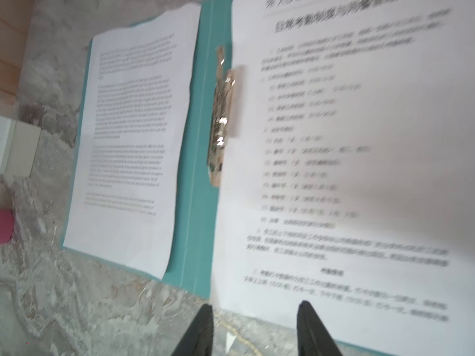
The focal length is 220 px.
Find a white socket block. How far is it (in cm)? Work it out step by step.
Pixel: (11, 141)
Opposite edges: (3, 174), (16, 120)
Size in the image = √((16 - 3)² + (174 - 120)²) = 56 px
Real size ≈ 8.6 cm
Distance = focal length × real size / size in the image = 220 × 8.6 / 56 = 33.8 cm
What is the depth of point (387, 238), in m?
0.163
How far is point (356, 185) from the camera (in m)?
0.174
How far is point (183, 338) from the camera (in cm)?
7.3
